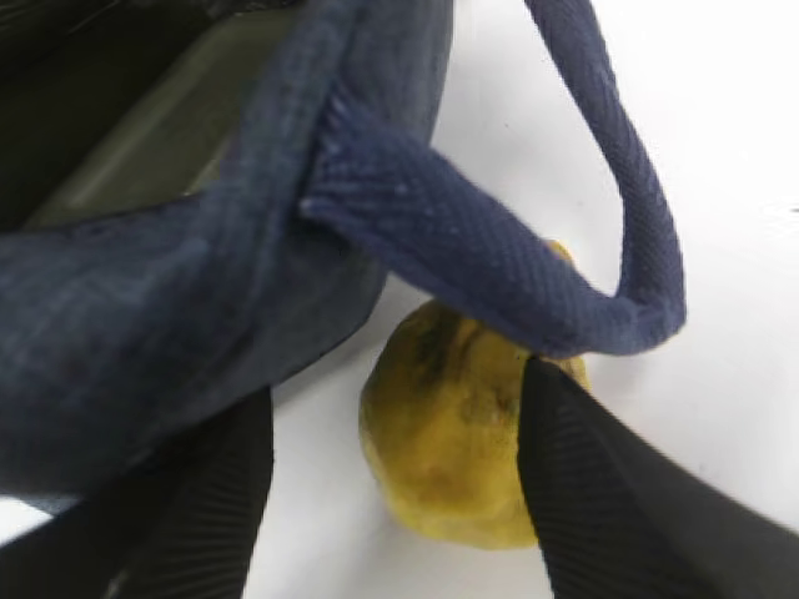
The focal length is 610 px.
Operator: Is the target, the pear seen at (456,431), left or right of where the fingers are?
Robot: right
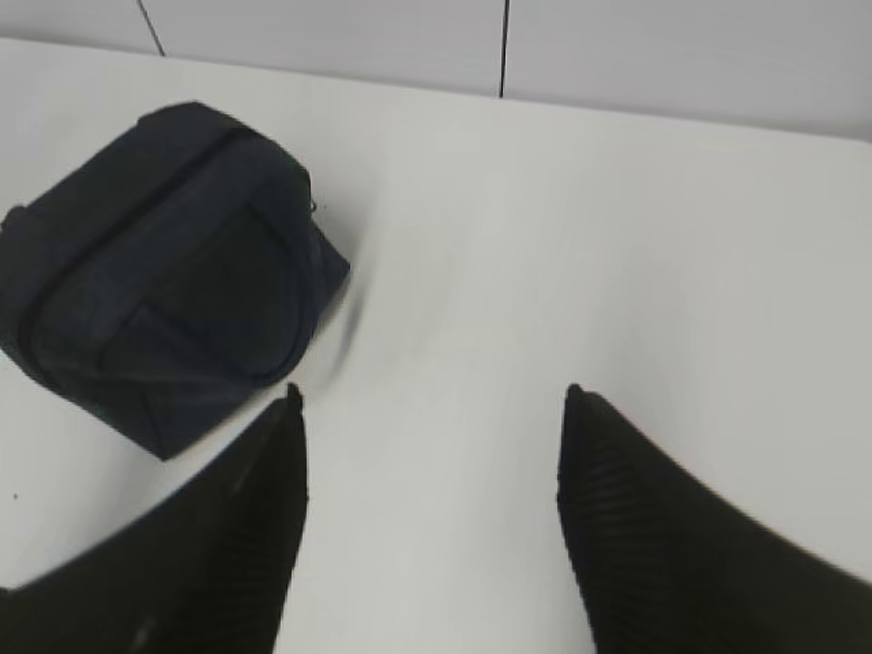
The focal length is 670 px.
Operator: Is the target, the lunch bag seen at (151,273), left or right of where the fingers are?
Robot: left
